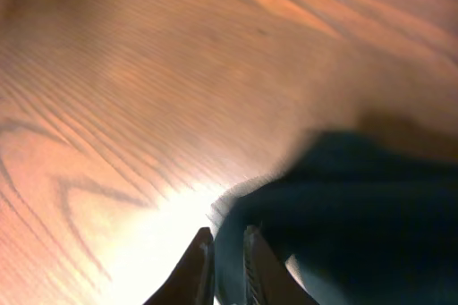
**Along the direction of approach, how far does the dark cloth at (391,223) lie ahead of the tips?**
7.7 centimeters.

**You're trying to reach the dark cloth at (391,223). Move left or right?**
Right.

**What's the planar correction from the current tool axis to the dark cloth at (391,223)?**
Right: 10.6 centimeters, then down: 5.3 centimeters.

